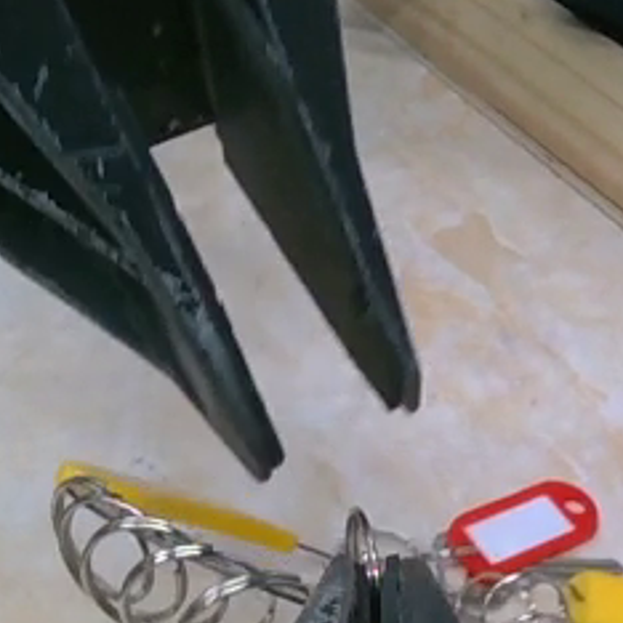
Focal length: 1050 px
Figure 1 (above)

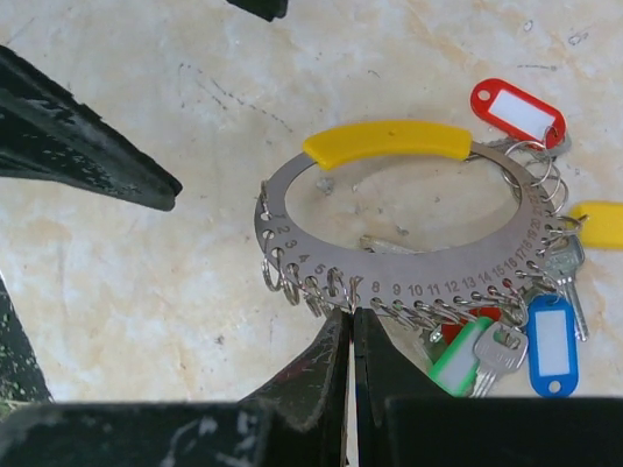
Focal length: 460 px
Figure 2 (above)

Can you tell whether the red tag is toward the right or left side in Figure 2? Right
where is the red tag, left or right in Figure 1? Right
